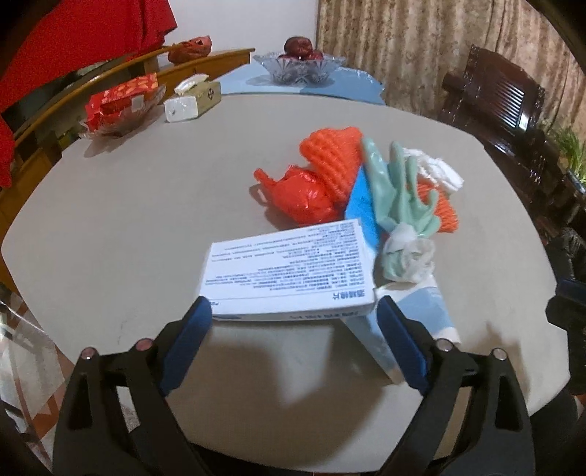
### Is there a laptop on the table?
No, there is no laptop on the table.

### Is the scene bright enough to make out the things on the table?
Yes, the scene is well lit and the things on the table are easy to make out.

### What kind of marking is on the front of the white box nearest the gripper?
Lines of small dark printed text

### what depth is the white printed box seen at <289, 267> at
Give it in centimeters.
12.7 centimeters.

